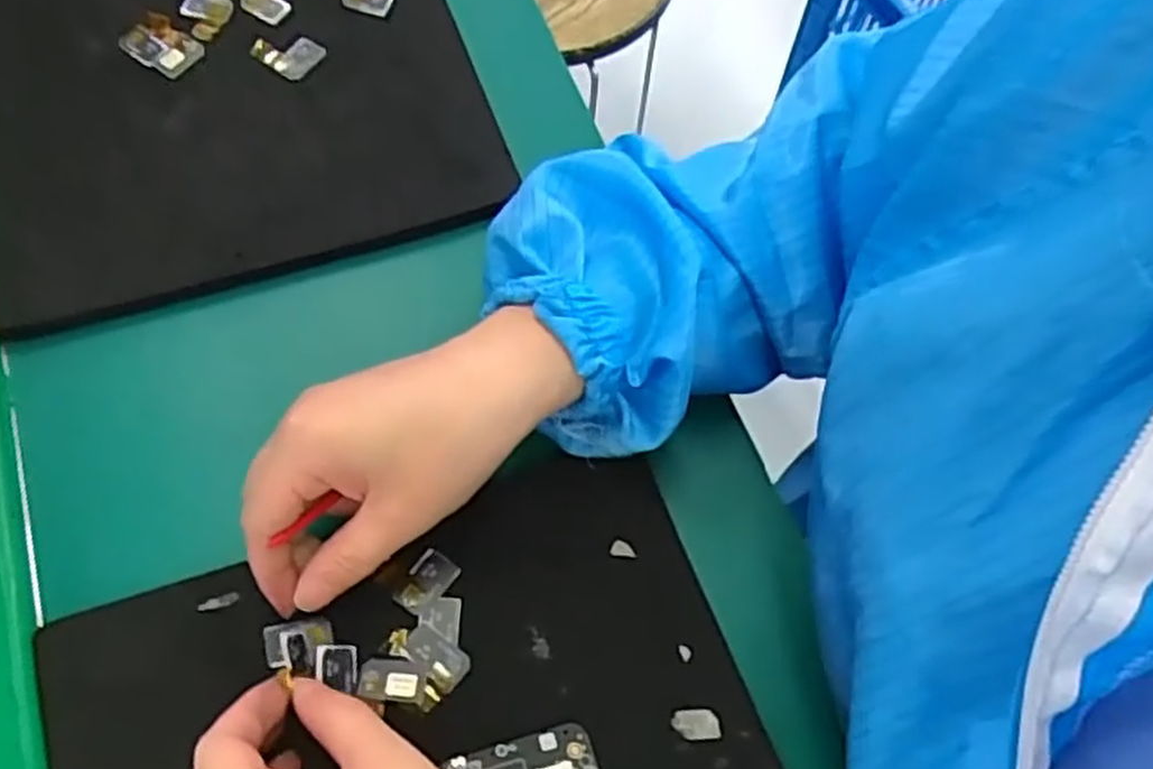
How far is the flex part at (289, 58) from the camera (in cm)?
46.6
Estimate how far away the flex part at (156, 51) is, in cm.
46.4
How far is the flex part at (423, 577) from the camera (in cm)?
34.6
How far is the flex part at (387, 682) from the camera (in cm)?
32.9
